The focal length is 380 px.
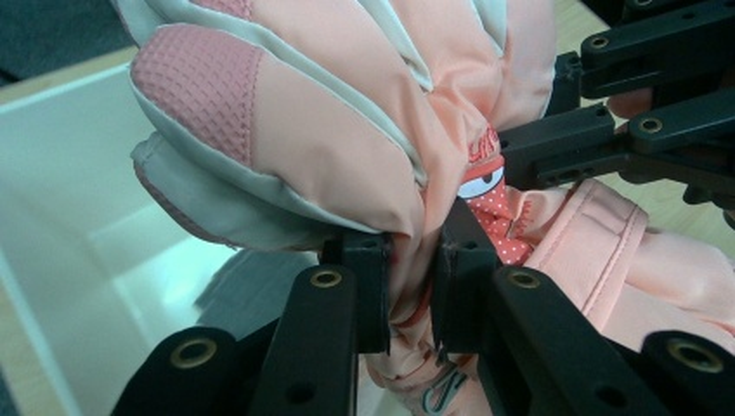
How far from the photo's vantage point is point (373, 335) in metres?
0.082

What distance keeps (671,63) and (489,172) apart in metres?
0.079

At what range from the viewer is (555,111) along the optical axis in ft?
0.426

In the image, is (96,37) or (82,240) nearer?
(82,240)

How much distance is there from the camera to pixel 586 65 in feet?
0.409

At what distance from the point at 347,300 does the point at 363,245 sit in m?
0.019

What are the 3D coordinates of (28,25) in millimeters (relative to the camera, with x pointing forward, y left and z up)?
(1094, 989, 535)

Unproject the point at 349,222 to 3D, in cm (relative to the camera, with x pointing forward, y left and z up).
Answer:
(8.3, 0.4, -0.3)

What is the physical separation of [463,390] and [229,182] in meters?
0.080

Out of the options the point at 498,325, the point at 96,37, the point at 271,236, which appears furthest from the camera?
the point at 96,37

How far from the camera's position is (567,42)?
52.9cm

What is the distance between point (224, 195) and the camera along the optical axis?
0.263 feet

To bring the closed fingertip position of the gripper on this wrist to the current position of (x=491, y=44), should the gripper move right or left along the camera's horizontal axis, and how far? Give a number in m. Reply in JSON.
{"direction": "right", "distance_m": 0.022}

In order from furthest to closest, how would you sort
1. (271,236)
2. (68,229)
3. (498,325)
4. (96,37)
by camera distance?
(96,37), (68,229), (271,236), (498,325)

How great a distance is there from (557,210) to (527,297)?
62 mm

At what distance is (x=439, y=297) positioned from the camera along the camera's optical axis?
8.2cm

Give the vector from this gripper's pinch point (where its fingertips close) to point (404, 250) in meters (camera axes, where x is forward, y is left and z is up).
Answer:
(-0.026, 0.001, -0.002)

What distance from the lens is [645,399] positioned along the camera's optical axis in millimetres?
43

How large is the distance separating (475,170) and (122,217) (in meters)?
0.319

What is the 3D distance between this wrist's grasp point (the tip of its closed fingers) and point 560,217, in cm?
5.1

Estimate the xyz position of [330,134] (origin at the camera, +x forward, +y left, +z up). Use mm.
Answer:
(77, 8, 15)

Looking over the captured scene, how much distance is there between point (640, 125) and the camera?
10.4cm

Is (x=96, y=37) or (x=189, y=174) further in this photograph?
(x=96, y=37)

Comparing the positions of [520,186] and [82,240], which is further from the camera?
[82,240]

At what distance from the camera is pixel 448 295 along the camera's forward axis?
0.253ft

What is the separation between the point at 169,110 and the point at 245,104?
0.043 ft

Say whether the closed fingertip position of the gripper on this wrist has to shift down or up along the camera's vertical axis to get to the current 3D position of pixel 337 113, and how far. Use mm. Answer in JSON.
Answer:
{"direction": "up", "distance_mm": 27}
